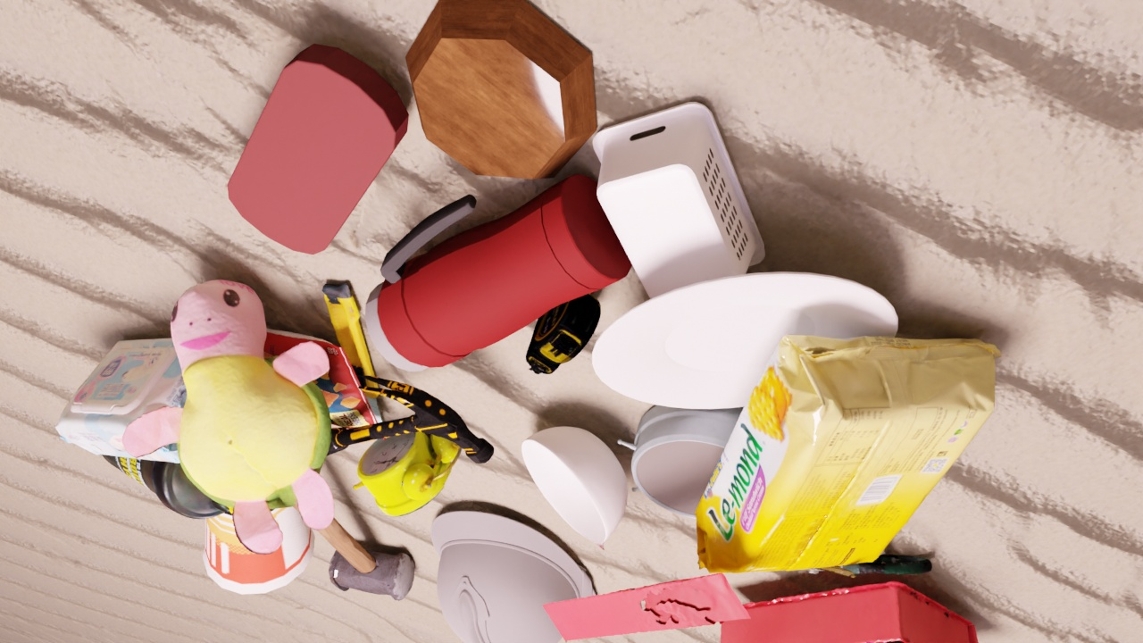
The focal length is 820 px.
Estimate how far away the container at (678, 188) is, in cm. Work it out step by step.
Edges: (640, 116), (704, 280)
Actual span across the line of sight ≈ 11.4 cm
Span in pixels = √((704 − 640)² + (280 − 116)²) = 176 px
Distance from the camera = focal length × actual span / span in pixels = 820 × 11.4 / 176 = 53.1 cm
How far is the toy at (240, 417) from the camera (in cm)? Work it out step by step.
Edges: (244, 284), (244, 545)
Actual span across the line of sight ≈ 22.3 cm
Span in pixels = 545 − 284 = 261 px
Distance from the camera = focal length × actual span / span in pixels = 820 × 22.3 / 261 = 70.1 cm
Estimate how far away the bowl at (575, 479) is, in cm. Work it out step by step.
Edges: (533, 433), (615, 530)
Actual span across the line of sight ≈ 11.4 cm
Span in pixels = √((615 − 533)² + (530 − 433)²) = 127 px
Distance from the camera = focal length × actual span / span in pixels = 820 × 11.4 / 127 = 73.6 cm
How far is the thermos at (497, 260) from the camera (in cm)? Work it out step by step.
Edges: (365, 328), (601, 210)
Actual span across the line of sight ≈ 18.8 cm
Span in pixels = √((601 − 365)² + (328 − 210)²) = 264 px
Distance from the camera = focal length × actual span / span in pixels = 820 × 18.8 / 264 = 58.4 cm
